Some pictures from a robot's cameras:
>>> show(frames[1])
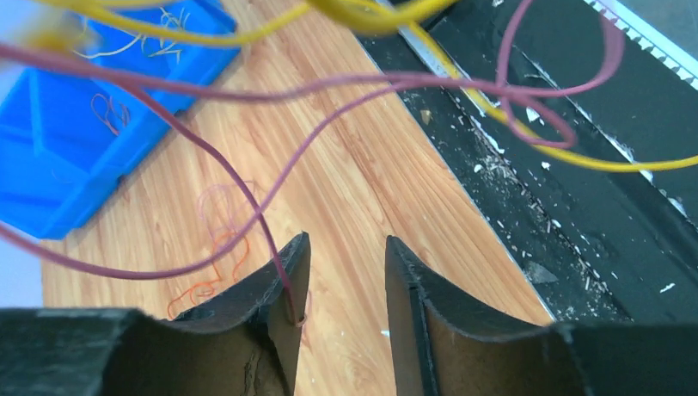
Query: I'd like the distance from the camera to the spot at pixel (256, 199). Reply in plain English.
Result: 0.427 m, roughly.
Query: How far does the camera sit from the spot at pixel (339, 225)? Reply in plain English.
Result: Maybe 0.363 m.
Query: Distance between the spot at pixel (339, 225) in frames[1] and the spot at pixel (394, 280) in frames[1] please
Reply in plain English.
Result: Roughly 0.247 m in a straight line.
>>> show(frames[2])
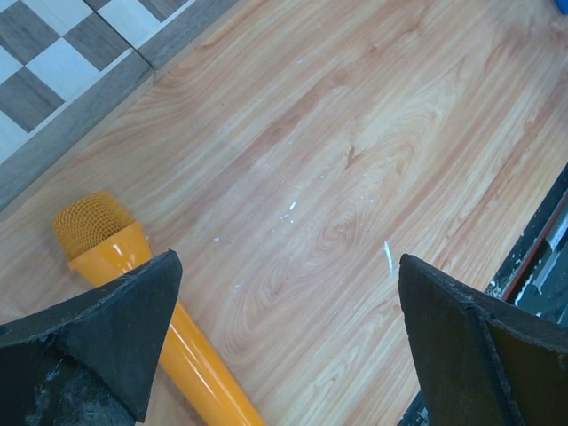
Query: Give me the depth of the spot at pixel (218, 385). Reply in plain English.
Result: 0.262 m from the camera.
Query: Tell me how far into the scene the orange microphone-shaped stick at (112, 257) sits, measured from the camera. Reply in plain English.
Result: Looks like 0.233 m.
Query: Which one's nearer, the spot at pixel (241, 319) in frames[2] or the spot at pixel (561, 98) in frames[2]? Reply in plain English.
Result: It's the spot at pixel (241, 319) in frames[2].
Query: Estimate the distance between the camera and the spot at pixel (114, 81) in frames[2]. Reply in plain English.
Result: I'd estimate 0.259 m.
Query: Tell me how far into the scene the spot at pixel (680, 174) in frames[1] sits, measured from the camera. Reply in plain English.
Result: Maybe 0.229 m.
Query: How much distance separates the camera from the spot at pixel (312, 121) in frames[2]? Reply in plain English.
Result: I'd say 0.340 m.
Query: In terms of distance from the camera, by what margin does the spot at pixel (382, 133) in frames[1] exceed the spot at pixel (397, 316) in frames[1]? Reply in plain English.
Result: About 0.247 m further away.
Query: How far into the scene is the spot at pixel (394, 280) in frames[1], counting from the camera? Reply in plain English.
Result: It's 0.117 m away.
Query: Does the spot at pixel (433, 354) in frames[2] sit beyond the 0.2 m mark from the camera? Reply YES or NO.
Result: NO
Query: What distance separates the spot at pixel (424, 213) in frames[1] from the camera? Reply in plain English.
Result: 0.320 m or so.
